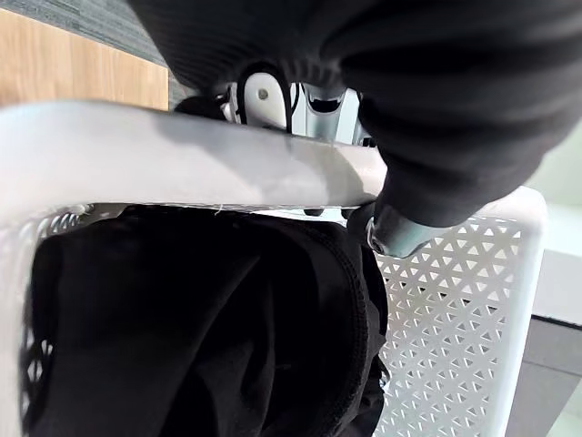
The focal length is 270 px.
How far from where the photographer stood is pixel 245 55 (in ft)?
0.208

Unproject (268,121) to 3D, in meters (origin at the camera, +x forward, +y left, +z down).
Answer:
(0.085, 0.009, -0.033)

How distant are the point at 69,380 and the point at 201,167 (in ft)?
0.235

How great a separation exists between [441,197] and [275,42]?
0.048 m

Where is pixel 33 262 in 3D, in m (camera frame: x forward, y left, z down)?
(0.078, 0.076, 0.010)

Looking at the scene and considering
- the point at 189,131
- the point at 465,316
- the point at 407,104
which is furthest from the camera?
the point at 465,316

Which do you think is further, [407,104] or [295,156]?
[295,156]

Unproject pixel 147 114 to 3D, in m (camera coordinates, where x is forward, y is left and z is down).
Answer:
(0.065, 0.036, -0.027)

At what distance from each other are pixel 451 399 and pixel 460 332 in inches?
2.20

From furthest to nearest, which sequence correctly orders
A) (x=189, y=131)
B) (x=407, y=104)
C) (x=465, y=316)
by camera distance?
(x=465, y=316) > (x=189, y=131) > (x=407, y=104)

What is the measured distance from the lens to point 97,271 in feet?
0.317

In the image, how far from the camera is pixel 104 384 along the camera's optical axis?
0.264ft

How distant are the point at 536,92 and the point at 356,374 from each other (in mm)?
120

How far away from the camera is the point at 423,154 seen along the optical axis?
0.174 ft

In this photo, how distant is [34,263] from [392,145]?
0.337ft

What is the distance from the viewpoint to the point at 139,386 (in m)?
0.084

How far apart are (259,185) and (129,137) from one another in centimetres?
3.4

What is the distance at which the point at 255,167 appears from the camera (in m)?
0.077

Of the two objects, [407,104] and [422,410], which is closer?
[407,104]

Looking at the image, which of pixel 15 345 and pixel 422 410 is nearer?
pixel 15 345

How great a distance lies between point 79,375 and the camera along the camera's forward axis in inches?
3.10

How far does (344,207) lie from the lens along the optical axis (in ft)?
0.348

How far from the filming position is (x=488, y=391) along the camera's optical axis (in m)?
0.195
